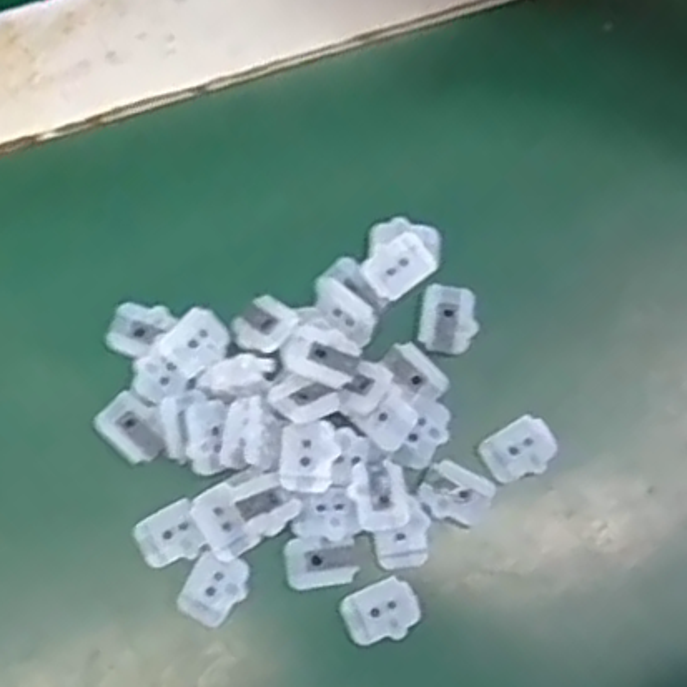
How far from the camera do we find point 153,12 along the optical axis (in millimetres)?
346

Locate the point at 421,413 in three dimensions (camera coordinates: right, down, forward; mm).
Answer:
(24, 22, 307)

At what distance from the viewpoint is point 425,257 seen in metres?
0.320

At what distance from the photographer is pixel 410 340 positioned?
320 millimetres

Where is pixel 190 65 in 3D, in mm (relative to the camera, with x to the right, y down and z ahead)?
(-52, -92, 342)

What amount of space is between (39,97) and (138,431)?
119 mm

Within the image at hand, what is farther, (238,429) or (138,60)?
(138,60)

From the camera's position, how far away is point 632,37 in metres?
0.355

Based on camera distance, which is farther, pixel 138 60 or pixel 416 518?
pixel 138 60

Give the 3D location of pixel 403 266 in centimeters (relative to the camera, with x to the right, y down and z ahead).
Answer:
(1.8, -2.3, 31.7)

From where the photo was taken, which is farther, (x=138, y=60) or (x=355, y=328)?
(x=138, y=60)

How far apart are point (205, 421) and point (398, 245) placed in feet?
0.271

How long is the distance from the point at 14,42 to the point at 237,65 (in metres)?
0.075

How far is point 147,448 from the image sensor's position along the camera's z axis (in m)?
0.303

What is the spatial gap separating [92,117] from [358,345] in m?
0.118

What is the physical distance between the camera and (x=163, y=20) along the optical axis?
0.346 m

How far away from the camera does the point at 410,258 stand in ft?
1.045

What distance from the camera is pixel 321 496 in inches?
11.80

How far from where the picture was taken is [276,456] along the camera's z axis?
30.0cm
